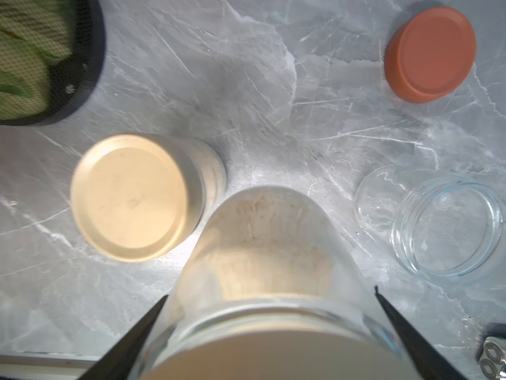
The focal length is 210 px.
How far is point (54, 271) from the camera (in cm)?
27.5
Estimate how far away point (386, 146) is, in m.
0.249
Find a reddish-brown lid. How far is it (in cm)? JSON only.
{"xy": [429, 56], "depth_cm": 21.9}
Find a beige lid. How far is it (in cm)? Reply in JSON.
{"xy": [137, 187], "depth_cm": 14.4}
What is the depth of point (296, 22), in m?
0.230
